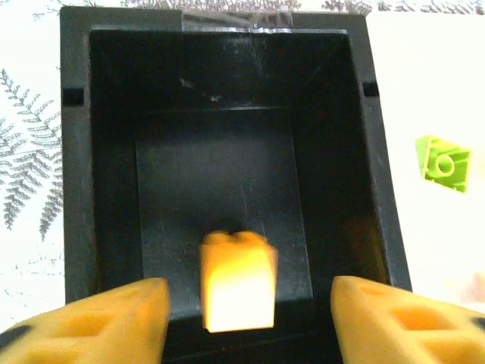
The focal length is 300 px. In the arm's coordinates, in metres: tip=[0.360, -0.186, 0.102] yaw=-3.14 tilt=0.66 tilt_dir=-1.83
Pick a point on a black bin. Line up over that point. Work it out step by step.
Black bin: pixel (76, 189)
Spot straight below the gripper: (222, 266)
Error right in the picture ≈ -0.056 m
Error up in the picture ≈ 0.033 m
Picture right, in the arm's axes = (cos(yaw), sin(yaw)) = (cos(-3.14), sin(-3.14)) = (-1.000, -0.002)
Picture up, in the arm's axes = (-sin(yaw), cos(yaw)) = (0.002, -1.000)
Move = error right · picture right + error up · picture up = -0.056 · (-1.000, -0.002) + 0.033 · (0.002, -1.000) = (0.056, -0.033) m
Goal = tip + move = (0.360, -0.186) + (0.056, -0.033) = (0.416, -0.219) m
Length of the move = √(0.056² + (-0.033)²) = 0.065 m
Lined up before moving (within 0.02 m)? 0.065 ≥ 0.02, so no
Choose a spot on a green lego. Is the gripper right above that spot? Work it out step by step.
Green lego: pixel (443, 161)
Spot straight below the gripper: (222, 266)
Error right in the picture ≈ 0.141 m
Error up in the picture ≈ 0.063 m
Picture right, in the arm's axes = (cos(yaw), sin(yaw)) = (cos(-3.14), sin(-3.14)) = (-1.000, -0.002)
Picture up, in the arm's axes = (-sin(yaw), cos(yaw)) = (0.002, -1.000)
Move = error right · picture right + error up · picture up = 0.141 · (-1.000, -0.002) + 0.063 · (0.002, -1.000) = (-0.141, -0.063) m
Goal = tip + move = (0.360, -0.186) + (-0.141, -0.063) = (0.219, -0.249) m
Length of the move = √((-0.141)² + (-0.063)²) = 0.154 m
Lined up (within 0.02 m)? 0.154 ≥ 0.02, so no
